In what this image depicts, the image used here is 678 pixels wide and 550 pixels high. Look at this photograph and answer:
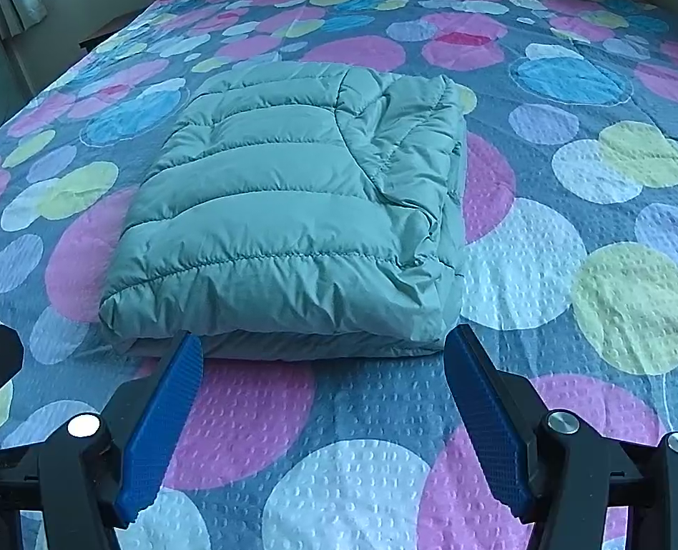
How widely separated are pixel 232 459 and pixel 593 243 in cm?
28.2

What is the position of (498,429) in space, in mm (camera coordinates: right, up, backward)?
(33, -33, -84)

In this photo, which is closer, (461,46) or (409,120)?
(409,120)

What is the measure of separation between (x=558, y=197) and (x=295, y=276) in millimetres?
244

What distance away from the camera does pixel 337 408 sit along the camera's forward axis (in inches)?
9.38

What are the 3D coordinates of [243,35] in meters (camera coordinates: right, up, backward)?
(-0.182, 0.455, -0.732)

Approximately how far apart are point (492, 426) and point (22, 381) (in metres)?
0.330

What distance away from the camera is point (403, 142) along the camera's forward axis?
0.273 m

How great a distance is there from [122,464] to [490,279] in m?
0.260

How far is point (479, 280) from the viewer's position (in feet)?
0.940

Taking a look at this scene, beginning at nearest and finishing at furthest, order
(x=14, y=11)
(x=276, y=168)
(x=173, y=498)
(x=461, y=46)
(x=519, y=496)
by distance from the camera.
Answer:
(x=519, y=496)
(x=173, y=498)
(x=276, y=168)
(x=461, y=46)
(x=14, y=11)

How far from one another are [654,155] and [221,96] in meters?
0.410

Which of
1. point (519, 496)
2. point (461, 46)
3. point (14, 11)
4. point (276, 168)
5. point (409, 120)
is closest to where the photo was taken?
point (519, 496)

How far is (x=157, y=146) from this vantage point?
465 millimetres

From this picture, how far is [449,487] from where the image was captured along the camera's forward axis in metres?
0.196

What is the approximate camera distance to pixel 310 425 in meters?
0.230

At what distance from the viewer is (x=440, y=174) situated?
25.7 cm

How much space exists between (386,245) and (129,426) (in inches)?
6.22

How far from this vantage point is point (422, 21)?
0.624m

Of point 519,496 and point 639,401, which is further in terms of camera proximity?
point 639,401

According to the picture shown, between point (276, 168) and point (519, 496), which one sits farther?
point (276, 168)

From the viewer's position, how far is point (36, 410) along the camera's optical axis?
0.243 metres

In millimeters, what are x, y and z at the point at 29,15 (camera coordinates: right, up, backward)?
(-1648, 1325, -1574)
